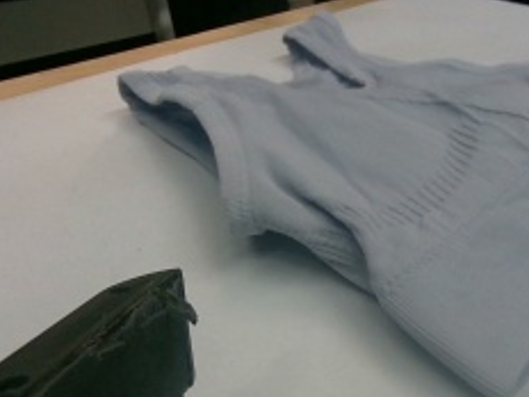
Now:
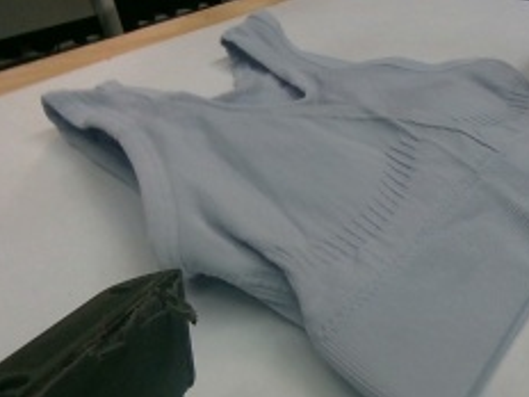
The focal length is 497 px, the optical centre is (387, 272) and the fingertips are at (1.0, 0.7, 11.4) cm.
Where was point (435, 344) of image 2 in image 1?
[498, 309]
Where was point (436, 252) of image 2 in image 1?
[498, 225]
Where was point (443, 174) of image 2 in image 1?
[505, 155]
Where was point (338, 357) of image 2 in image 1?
[404, 310]
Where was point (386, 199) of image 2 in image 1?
[449, 175]
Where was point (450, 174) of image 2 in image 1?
[511, 156]
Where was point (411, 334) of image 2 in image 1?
[475, 297]
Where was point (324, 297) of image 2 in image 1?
[391, 255]
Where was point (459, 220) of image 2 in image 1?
[520, 198]
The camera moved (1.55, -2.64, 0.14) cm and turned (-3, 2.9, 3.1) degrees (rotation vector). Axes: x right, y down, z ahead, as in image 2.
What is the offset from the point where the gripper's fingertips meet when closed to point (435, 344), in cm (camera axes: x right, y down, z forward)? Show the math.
In image 1: (498, 309)
Lens distortion: small
With the camera's turn undone = (498, 309) rotated by (3, -2.9, -3.1) degrees = (473, 277)
Disparity in y = 277 - 344 = -67 px
Pixels from centre = 277 - 272 = 5 px
Depth = (focal length * move down - pixels from centre * move ahead) / disparity = (497 * (-2.64) - 5 * 0.14) / (-67) = (-1312.08 - 0.7) / (-67) = -1312.78 / (-67) = 19.6 cm
Right of the camera = (x - centre x) * depth / focal length = (435 - 387) * 19.6 / 497 = 1.9 cm
Down from the camera = (y - centre y) * depth / focal length = (344 - 272) * 19.6 / 497 = 2.8 cm
From the fingertips = (right, down, depth) - fingertips = (1.9, 2.8, 19.6) - (1.0, 0.7, 11.4) = (0.9, 2.1, 8.2) cm
Between the fingers? no
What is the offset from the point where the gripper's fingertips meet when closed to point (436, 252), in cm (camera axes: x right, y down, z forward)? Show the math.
In image 1: (498, 225)
Lens distortion: small
With the camera's turn undone = (498, 225) rotated by (3, -2.9, -3.1) degrees = (469, 194)
Disparity in y = 194 - 252 = -58 px
Pixels from centre = 194 - 272 = -78 px
Depth = (focal length * move down - pixels from centre * move ahead) / disparity = (497 * (-2.64) - (-78) * 0.14) / (-58) = (-1312.08 - (-10.92)) / (-58) = -1301.16 / (-58) = 22.4 cm
Right of the camera = (x - centre x) * depth / focal length = (436 - 387) * 22.4 / 497 = 2.2 cm
Down from the camera = (y - centre y) * depth / focal length = (252 - 272) * 22.4 / 497 = -0.9 cm
From the fingertips = (right, down, depth) - fingertips = (2.2, -0.9, 22.4) - (1.0, 0.7, 11.4) = (1.2, -1.6, 11.0) cm
Between the fingers? no
